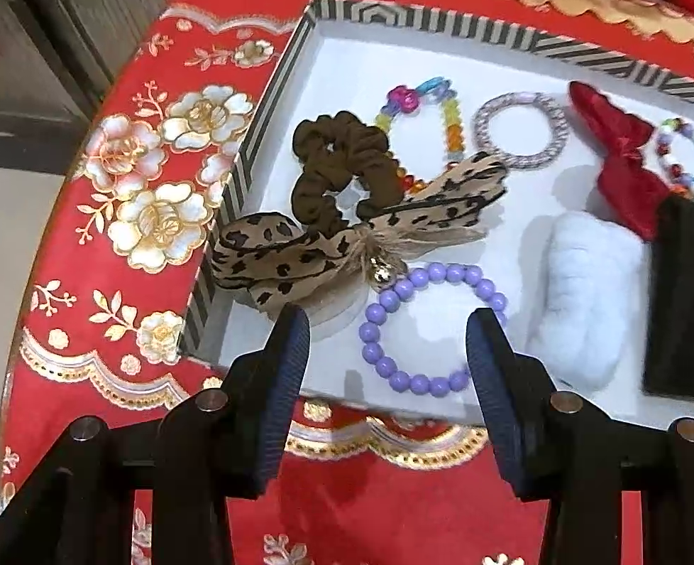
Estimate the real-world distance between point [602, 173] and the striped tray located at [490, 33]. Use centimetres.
Around 12.1 cm.
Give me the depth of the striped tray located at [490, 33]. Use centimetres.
Looks like 23.1 cm.
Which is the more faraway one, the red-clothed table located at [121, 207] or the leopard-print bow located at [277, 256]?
That would be the red-clothed table.
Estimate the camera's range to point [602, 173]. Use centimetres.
Point [602, 173] sits about 18.3 cm away.
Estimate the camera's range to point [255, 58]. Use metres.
Approximately 0.270 m.
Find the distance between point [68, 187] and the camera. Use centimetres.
Its depth is about 23.1 cm.
